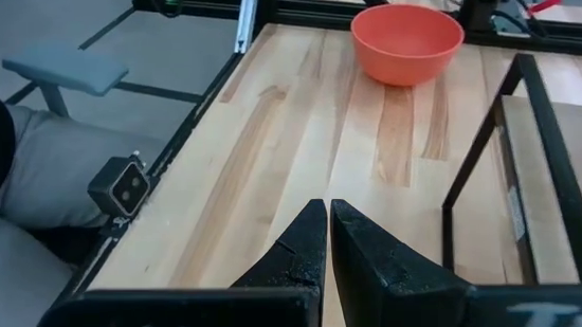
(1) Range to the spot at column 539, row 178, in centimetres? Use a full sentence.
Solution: The estimated depth of the spot at column 539, row 178 from the camera is 20 centimetres.
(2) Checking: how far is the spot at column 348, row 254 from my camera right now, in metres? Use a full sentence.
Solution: Looking through the camera, the spot at column 348, row 254 is about 0.08 metres away.
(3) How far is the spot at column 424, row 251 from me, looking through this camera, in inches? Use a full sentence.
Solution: The spot at column 424, row 251 sits 13 inches from the camera.
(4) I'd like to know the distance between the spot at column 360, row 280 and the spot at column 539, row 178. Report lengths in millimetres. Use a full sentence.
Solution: distance from the spot at column 360, row 280 to the spot at column 539, row 178 is roughly 180 millimetres
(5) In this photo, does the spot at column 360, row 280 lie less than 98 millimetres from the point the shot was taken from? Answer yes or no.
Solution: yes
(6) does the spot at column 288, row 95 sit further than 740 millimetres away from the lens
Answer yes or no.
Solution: no
